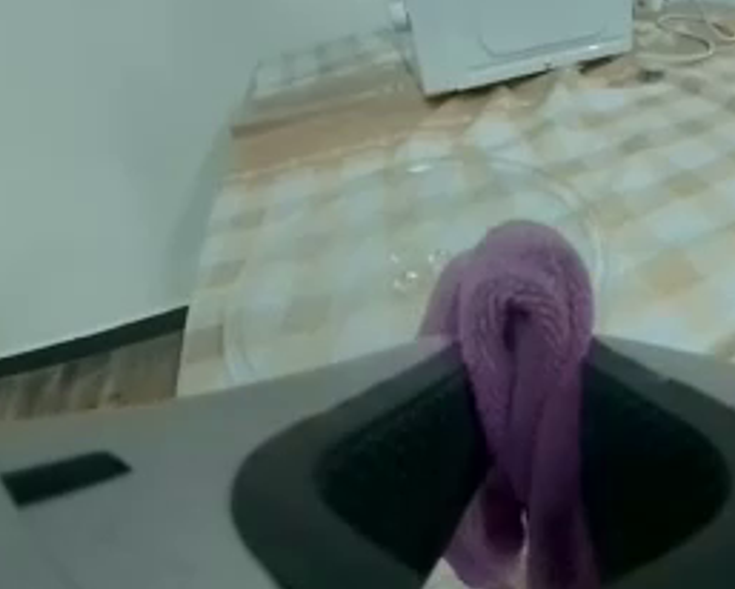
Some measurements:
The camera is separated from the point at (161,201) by 1.316m.
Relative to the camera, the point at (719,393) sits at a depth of 0.065m.
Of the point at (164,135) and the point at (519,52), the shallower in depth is the point at (519,52).
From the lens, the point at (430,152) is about 0.409m away.
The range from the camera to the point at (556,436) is 0.097m.
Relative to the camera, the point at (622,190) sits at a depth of 0.281m.
